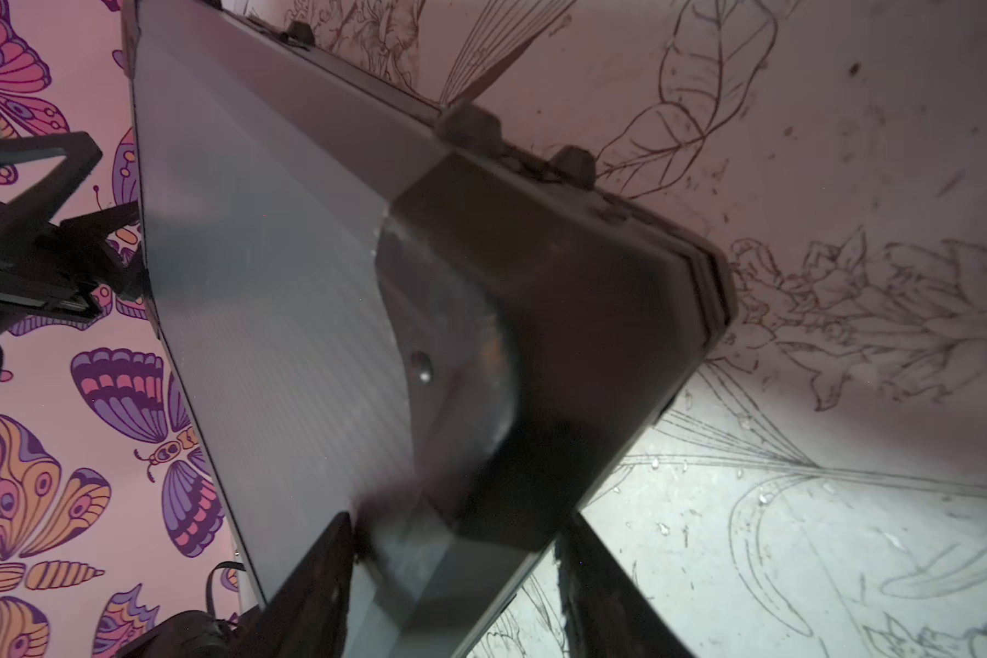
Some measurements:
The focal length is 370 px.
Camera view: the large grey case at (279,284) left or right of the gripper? Left
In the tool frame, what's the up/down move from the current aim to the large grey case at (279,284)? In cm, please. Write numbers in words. Up five centimetres
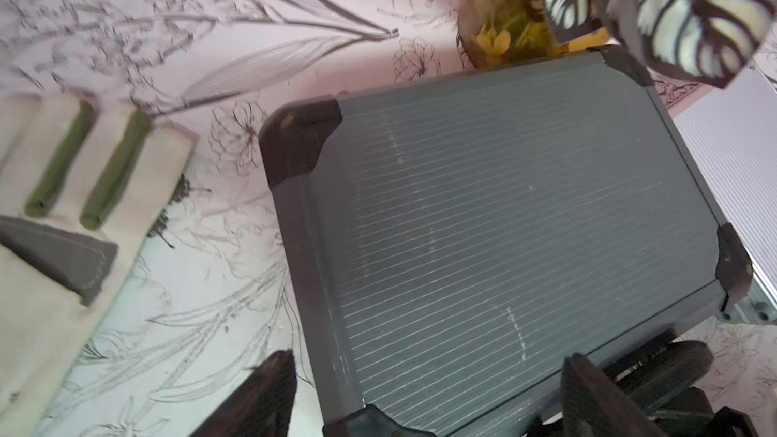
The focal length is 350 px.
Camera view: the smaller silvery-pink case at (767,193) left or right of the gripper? Right
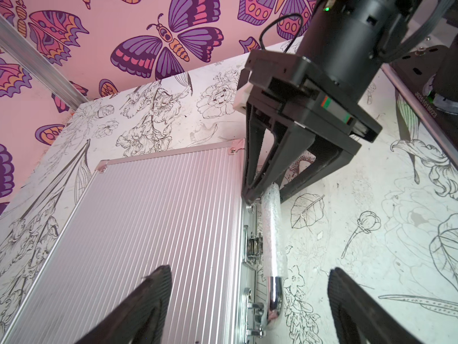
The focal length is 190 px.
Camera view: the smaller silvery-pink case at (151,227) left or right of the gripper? Left
